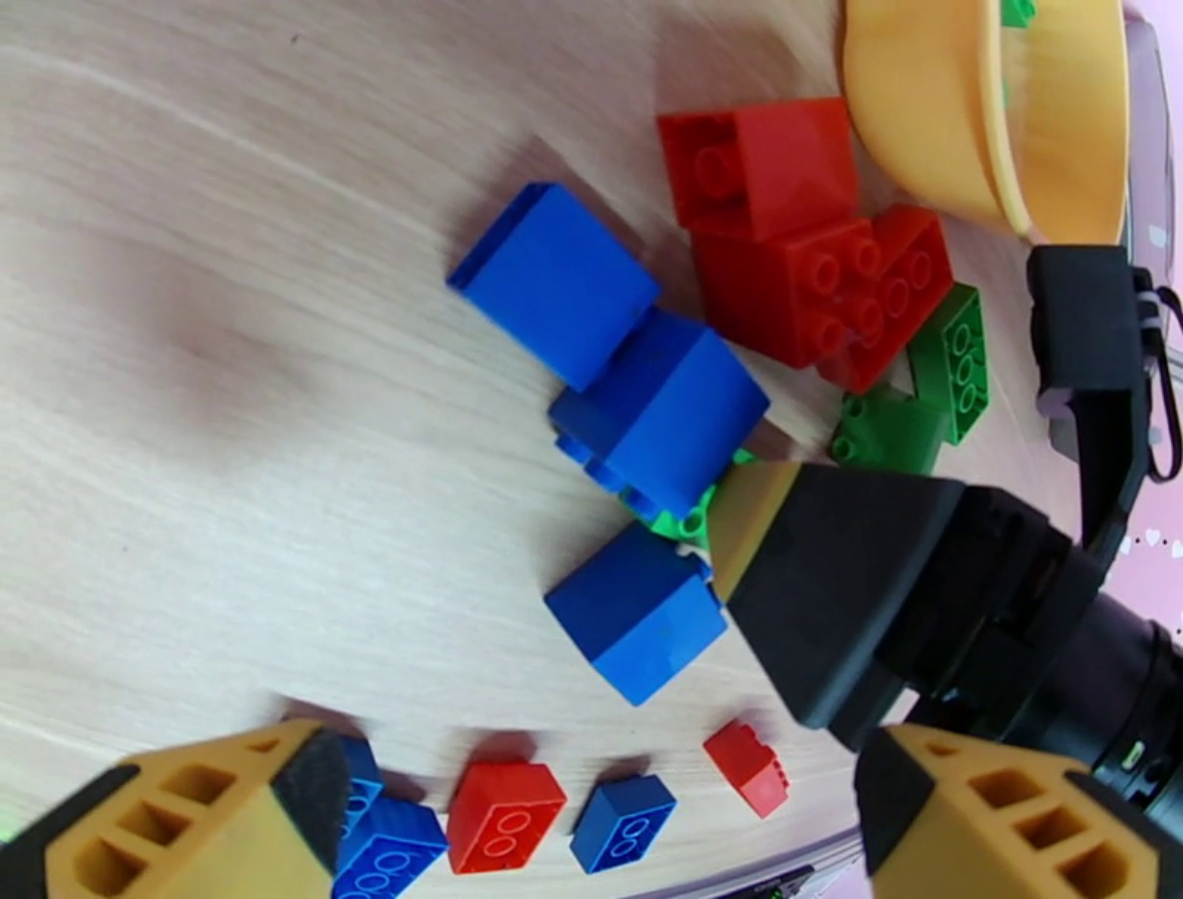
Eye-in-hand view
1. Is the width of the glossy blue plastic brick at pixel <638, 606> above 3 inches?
No
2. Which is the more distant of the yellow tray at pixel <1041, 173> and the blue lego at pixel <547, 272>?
The yellow tray
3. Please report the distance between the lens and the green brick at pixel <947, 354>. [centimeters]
20.4 centimeters
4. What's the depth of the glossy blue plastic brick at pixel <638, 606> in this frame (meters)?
0.164 meters
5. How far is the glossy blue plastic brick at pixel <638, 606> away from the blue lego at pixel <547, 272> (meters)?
0.089 meters
